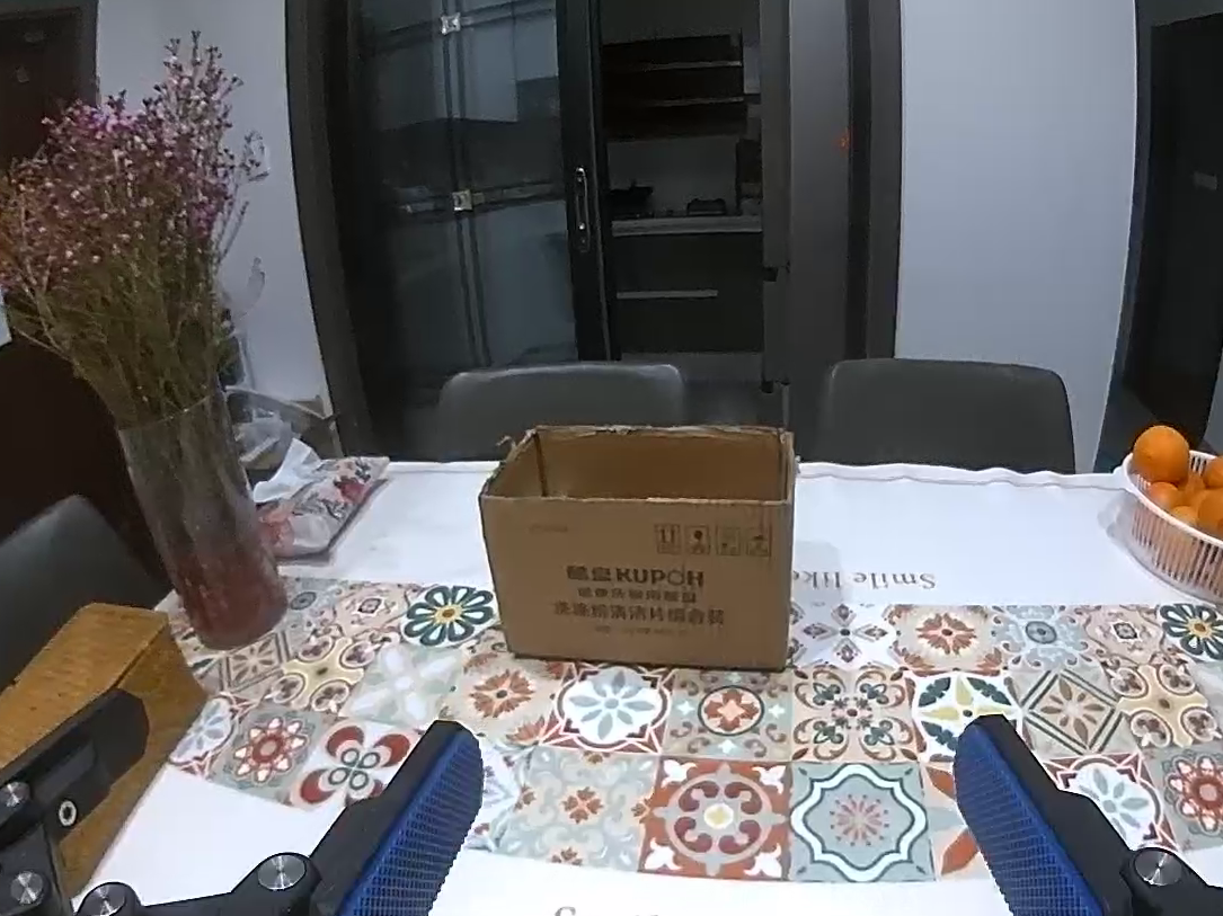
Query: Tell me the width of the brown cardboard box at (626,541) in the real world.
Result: 22.7 centimetres
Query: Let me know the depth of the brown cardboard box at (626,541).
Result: 49.4 centimetres
